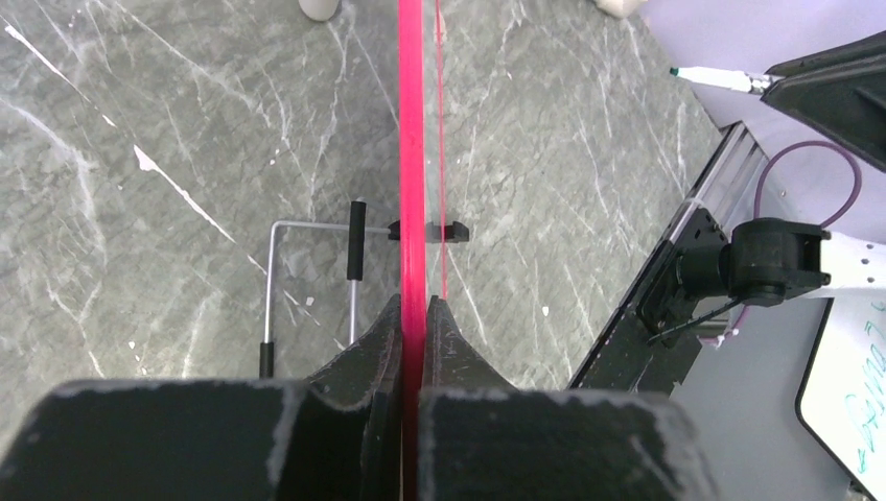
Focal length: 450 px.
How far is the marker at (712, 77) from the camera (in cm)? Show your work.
Actual size ≈ 5.0 cm
Endpoints: (670, 72), (769, 85)
Size in the image = √((769 − 670)² + (85 − 72)²) = 100 px
Distance from the camera = focal length × actual size ÷ size in the image = 450 × 5.0 ÷ 100 = 22.5 cm
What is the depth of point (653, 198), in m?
0.581
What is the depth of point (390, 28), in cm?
44.7
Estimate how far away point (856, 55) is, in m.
0.223
